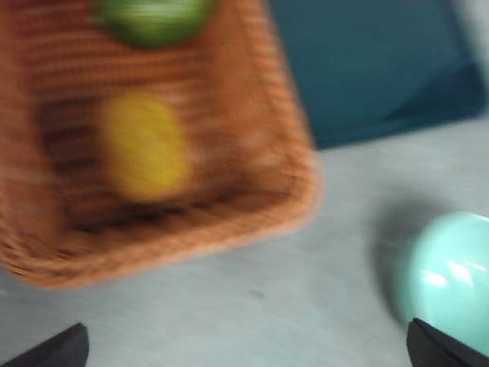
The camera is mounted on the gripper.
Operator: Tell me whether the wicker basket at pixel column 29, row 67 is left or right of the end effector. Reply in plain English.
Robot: In this image, the wicker basket sits on the gripper's left.
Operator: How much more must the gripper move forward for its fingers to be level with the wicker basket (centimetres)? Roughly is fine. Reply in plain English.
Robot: The wicker basket lies ahead of the gripper tips, along the gripper axis, by 21 cm.
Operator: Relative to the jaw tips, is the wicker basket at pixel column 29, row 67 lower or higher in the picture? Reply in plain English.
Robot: The wicker basket at pixel column 29, row 67 is higher in the picture.
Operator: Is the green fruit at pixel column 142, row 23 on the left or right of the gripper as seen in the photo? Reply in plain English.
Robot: To grasp the green fruit at pixel column 142, row 23, the jaws have to slide left.
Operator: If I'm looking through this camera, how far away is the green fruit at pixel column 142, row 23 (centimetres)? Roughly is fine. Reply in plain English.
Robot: Along the camera's viewing axis, the green fruit at pixel column 142, row 23 is 28 cm out.
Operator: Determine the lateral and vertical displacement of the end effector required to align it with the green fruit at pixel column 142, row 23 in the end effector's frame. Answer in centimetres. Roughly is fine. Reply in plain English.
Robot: The in-plane displacement from the gripper axis to the green fruit at pixel column 142, row 23 amounts to 7 cm to the left and 10 cm up.
